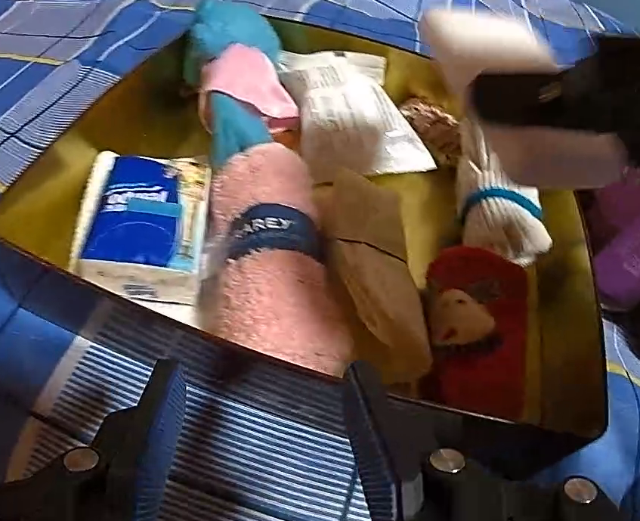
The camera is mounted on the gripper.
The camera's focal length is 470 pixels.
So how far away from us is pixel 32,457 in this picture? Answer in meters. 0.151m
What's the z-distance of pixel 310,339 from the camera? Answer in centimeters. 17.5cm
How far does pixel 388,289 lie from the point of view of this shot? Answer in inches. 8.0in
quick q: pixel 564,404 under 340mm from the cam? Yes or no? yes
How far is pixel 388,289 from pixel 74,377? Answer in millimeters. 143mm
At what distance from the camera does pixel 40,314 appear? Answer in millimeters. 188mm
